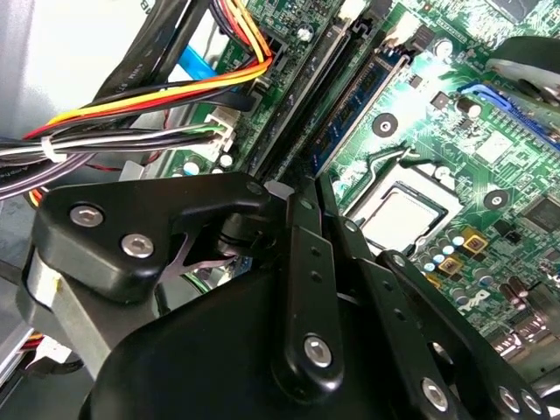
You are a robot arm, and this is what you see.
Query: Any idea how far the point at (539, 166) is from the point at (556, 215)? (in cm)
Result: 3.3cm
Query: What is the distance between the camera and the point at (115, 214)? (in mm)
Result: 78mm
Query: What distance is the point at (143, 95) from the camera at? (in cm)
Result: 11.0cm
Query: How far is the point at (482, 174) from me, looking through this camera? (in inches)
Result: 6.8in
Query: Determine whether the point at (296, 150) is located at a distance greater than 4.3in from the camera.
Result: yes
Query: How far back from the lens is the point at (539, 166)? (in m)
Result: 0.170m
